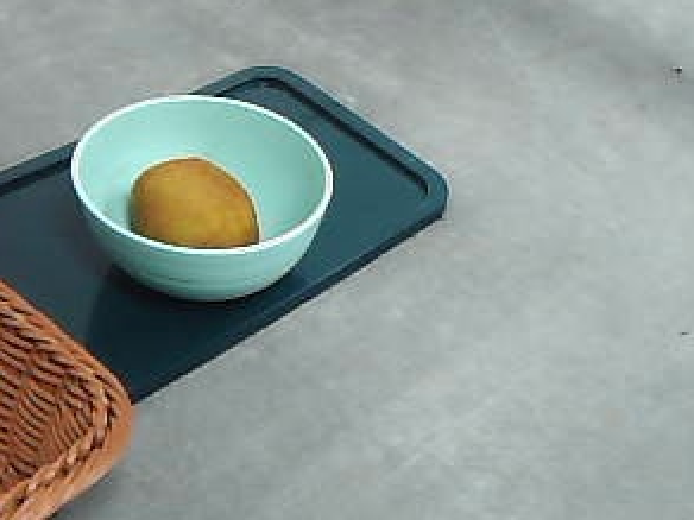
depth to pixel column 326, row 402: 50.4cm.
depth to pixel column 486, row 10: 79.7cm.
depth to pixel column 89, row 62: 69.1cm.
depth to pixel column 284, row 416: 49.5cm.
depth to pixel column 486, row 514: 46.3cm.
